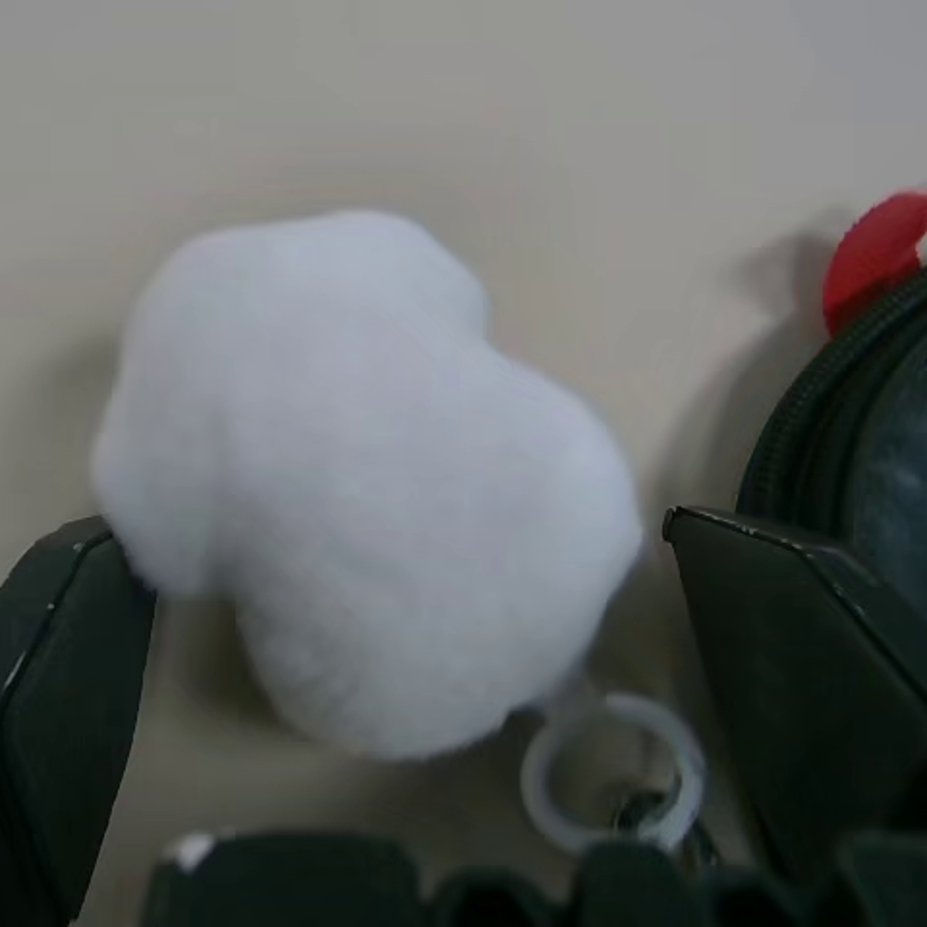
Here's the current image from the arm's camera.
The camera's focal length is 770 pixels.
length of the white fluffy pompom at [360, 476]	64 millimetres.
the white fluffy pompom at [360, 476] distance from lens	75 millimetres.
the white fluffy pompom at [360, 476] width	40 millimetres.
